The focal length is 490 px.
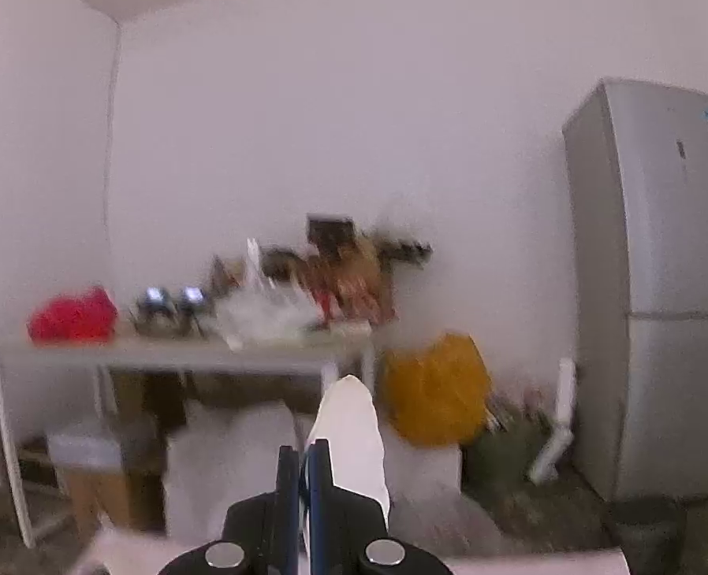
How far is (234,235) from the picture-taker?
239.7 cm

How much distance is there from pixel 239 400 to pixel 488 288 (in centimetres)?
121.9

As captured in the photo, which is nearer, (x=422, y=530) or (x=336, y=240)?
(x=422, y=530)

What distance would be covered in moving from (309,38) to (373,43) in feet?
1.152

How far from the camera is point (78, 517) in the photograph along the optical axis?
4.219 feet

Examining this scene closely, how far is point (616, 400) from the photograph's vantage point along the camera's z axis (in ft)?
5.294

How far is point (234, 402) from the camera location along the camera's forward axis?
1.978m

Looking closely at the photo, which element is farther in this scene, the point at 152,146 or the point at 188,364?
the point at 152,146

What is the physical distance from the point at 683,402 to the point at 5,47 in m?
3.347

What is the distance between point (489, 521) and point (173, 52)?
2876 millimetres

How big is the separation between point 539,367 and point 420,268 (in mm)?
716

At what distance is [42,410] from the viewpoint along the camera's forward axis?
1943 mm

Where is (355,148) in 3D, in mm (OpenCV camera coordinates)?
(15, -681, 2313)

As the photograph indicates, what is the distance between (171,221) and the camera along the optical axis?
2.477 meters

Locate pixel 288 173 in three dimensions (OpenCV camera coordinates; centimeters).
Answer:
(-31.4, -57.1, 236.7)

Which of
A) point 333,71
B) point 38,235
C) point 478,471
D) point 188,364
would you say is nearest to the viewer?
point 188,364

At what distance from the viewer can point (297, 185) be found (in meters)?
2.353

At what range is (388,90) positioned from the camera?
90.48 inches

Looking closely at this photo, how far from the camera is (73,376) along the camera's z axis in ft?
7.180

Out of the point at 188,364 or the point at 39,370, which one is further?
the point at 39,370

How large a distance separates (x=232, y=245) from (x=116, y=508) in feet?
4.727

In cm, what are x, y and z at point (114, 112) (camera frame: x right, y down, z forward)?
(-143.0, -112.5, 260.2)

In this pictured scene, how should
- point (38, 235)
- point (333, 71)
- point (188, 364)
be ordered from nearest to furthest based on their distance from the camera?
point (188, 364), point (38, 235), point (333, 71)
